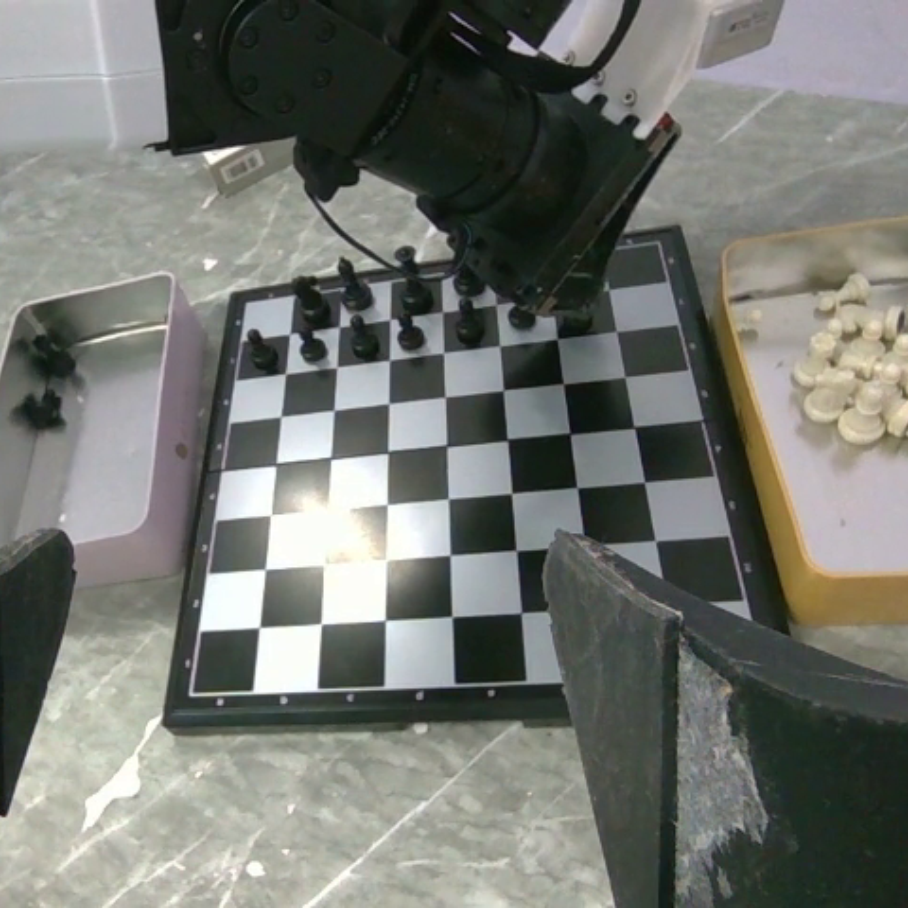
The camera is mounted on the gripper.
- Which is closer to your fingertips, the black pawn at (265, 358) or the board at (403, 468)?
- The board.
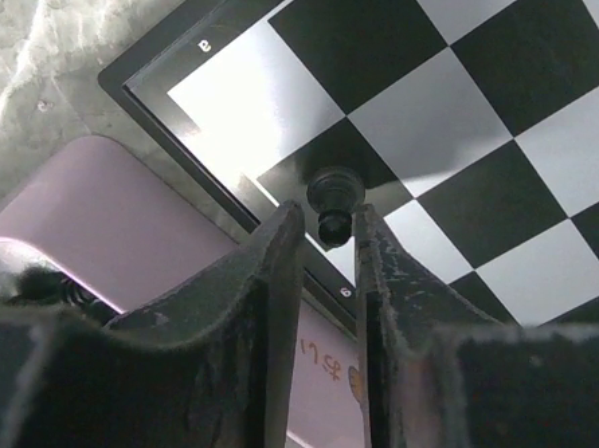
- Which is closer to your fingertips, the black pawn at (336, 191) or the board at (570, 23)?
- The black pawn.
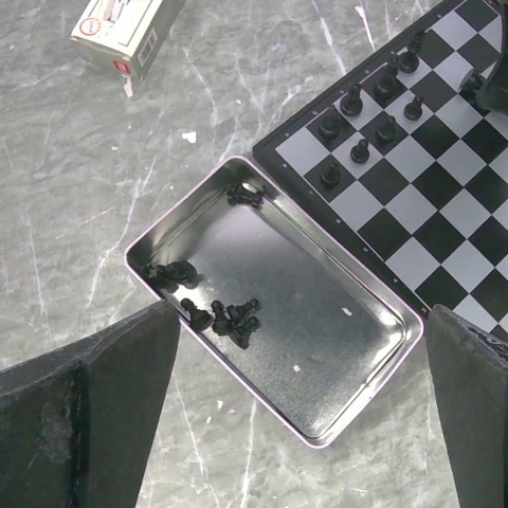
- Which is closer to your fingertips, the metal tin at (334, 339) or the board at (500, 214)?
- The metal tin.
